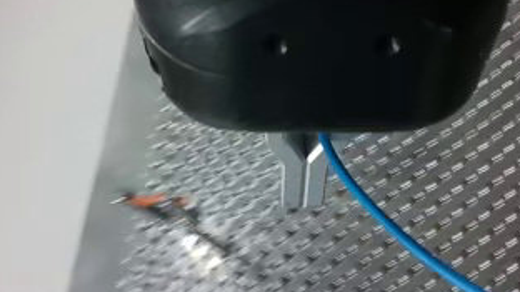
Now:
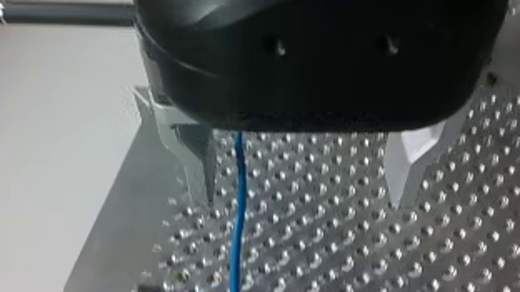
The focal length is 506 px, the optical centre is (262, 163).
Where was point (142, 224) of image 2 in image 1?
[140, 100]
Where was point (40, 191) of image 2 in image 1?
[68, 72]
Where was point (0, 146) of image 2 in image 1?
[32, 33]
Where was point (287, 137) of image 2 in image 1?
hidden
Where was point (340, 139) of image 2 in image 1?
hidden
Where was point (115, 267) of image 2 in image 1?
[126, 132]
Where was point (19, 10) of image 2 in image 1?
out of view
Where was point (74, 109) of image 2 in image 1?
out of view
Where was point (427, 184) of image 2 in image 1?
hidden
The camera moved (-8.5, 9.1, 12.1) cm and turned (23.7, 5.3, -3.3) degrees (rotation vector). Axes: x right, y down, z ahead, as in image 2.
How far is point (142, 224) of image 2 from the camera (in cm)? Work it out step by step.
In image 1: (140, 100)
Lens distortion: small
Corrected for the turn = (140, 100) rotated by (-23.7, -5.3, 3.3) degrees = (81, 306)
Shift in y = 306 - 224 = 82 px
Pixels from centre = 306 - 163 = 143 px
Depth = (focal length · move down - pixels from centre · move ahead) / shift = (506 · 9.1 - 143 · 12.1) / 82 = (4604.6 - 1730.3) / 82 = 2874.3 / 82 = 35.1 cm
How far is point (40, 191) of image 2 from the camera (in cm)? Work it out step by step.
In image 1: (68, 72)
Lens distortion: small
Corrected for the turn = (68, 72) rotated by (-23.7, -5.3, 3.3) degrees = (10, 272)
Shift in y = 272 - 191 = 81 px
Pixels from centre = 272 - 163 = 109 px
Depth = (focal length · move down - pixels from centre · move ahead) / shift = (506 · 9.1 - 109 · 12.1) / 81 = (4604.6 - 1318.9) / 81 = 3285.7 / 81 = 40.6 cm
